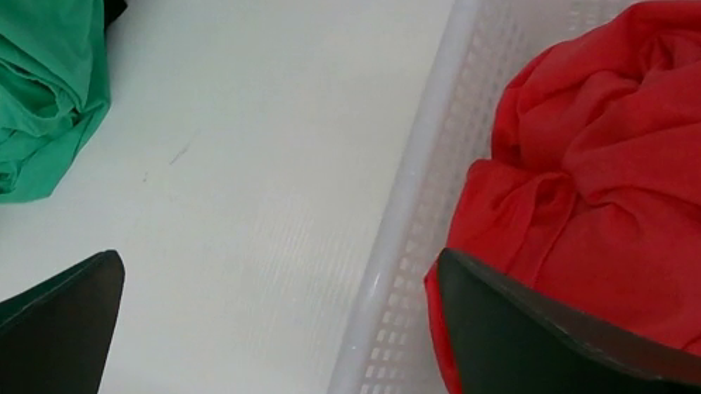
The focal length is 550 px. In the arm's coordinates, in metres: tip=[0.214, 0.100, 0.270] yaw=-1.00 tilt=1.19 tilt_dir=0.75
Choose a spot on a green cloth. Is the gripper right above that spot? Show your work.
Green cloth: at (20, 16)
Going straight down, the gripper lands at: (423, 309)
Offset right in the image: about -0.284 m
Offset up in the image: about 0.233 m
Image right, in the arm's axes = (cos(yaw), sin(yaw)) = (cos(-1.00), sin(-1.00)) = (0.540, -0.841)
Image up, in the arm's axes = (-sin(yaw), cos(yaw)) = (0.841, 0.540)
Move = offset right * image right + offset up * image up = -0.284 * (0.540, -0.841) + 0.233 * (0.841, 0.540) = (0.043, 0.365) m
Target = tip + move = (0.214, 0.100) + (0.043, 0.365) = (0.257, 0.465) m
Length of the move = sqrt(0.043^2 + 0.365^2) = 0.368 m
Lined up (within 0.02 m)? 0.368 >= 0.02, so no
